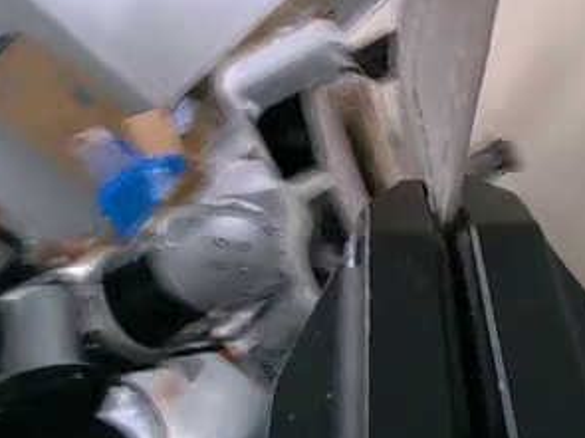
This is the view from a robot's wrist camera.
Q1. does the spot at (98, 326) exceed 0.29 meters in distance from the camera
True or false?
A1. True

